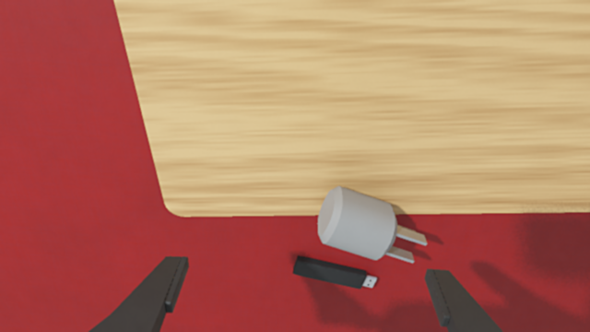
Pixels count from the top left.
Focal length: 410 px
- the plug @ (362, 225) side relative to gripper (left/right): right
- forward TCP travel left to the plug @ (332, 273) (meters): 0.057
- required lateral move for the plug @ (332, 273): right
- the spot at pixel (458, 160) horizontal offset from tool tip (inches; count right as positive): 3.0
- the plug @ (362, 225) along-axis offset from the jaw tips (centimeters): 3.4
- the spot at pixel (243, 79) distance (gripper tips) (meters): 0.088
